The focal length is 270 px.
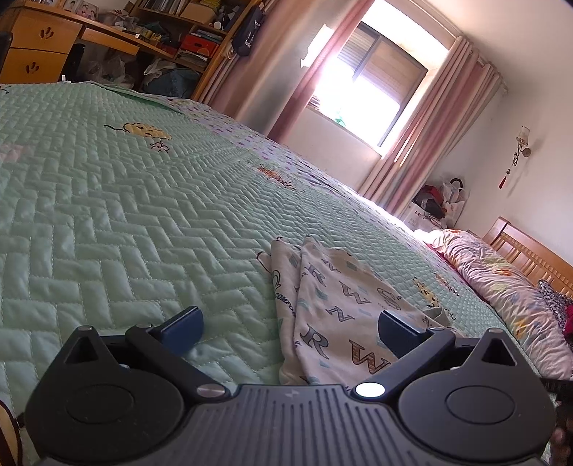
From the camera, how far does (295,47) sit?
6.157 feet

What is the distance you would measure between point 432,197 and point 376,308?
2.35 m

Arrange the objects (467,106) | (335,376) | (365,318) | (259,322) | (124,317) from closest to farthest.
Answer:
1. (124,317)
2. (335,376)
3. (259,322)
4. (365,318)
5. (467,106)

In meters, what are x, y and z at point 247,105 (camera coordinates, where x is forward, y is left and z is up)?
(1.962, 0.311, 1.004)

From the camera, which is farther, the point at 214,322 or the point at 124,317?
the point at 214,322

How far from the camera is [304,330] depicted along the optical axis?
0.527ft

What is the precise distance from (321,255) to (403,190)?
230.9cm

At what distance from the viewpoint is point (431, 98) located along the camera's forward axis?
6.705 feet

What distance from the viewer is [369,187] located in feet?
7.81

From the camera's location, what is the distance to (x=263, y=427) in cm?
4.9

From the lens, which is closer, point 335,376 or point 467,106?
point 335,376

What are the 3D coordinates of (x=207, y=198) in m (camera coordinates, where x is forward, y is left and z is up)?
(0.292, 0.087, 0.039)

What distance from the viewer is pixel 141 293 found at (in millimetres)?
132

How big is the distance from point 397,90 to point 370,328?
329.8cm

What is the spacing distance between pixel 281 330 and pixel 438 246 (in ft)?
5.23

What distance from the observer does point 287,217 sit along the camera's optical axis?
398mm

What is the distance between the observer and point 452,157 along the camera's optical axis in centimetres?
227.9
